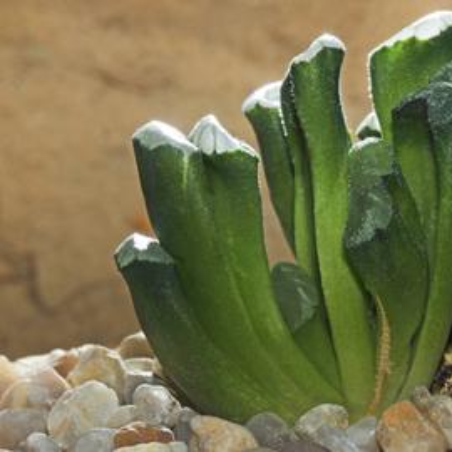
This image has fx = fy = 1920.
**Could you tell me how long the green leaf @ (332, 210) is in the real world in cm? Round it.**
5 cm

